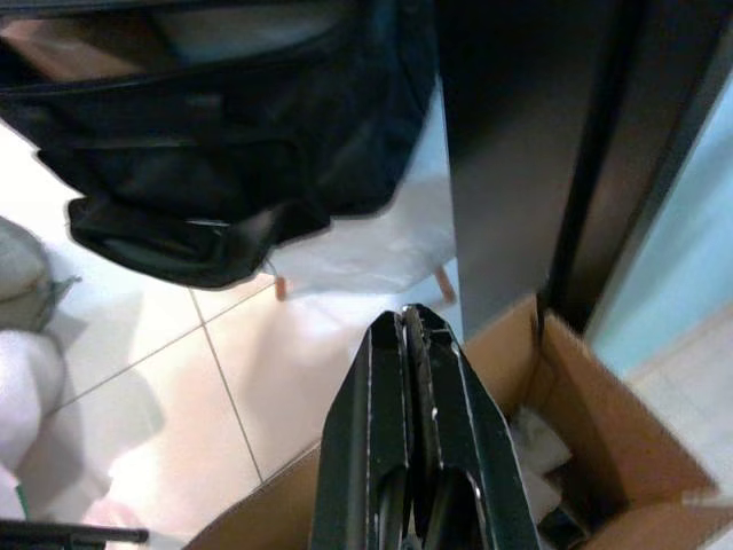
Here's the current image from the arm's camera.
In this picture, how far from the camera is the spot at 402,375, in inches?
I'd estimate 3.1 in.
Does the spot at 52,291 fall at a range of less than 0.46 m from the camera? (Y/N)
N
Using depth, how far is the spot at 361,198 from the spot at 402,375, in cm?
Around 43.6 cm, point to point.
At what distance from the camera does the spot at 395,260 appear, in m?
Around 0.710 m.
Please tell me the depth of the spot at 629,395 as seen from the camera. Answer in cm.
It's roughly 41.1 cm from the lens.
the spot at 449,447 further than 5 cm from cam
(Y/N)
Y
